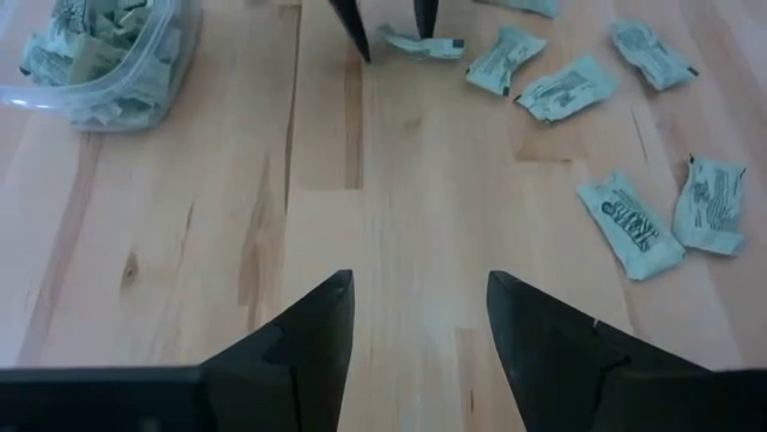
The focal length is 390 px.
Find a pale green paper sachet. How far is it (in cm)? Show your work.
Pixel: (648, 250)
Edges: (605, 179), (661, 271)
Apparent size = √((661 - 605)² + (271 - 179)²) = 108 px
True size ≈ 5.5 cm
Depth = focal length × true size / apparent size = 390 × 5.5 / 108 = 19.9 cm
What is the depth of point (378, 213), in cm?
21.6
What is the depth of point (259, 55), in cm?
26.4
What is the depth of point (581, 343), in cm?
6.5
